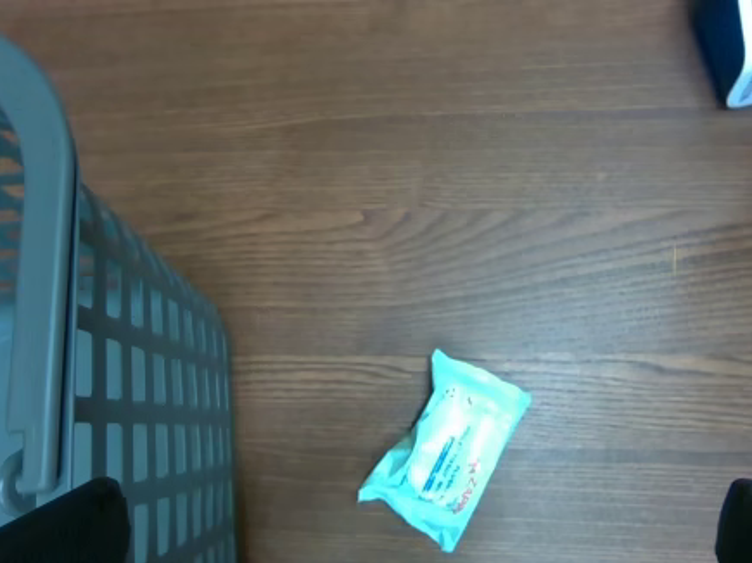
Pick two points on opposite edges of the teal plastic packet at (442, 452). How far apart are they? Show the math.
True span ≈ 12.3 cm
Edge pixels: (406, 520), (487, 371)
Span in pixels = √((487 - 406)² + (520 - 371)²) = 170 px
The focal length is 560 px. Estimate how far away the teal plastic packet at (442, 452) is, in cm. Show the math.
Depth = focal length · true span / span in pixels = 560 · 12.3 / 170 = 40.5 cm
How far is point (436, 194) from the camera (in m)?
0.474
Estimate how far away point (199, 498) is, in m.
0.332
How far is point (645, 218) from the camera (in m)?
0.458
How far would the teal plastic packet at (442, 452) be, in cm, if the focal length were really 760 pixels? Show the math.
Depth = focal length · true span / span in pixels = 760 · 12.3 / 170 = 55.0 cm
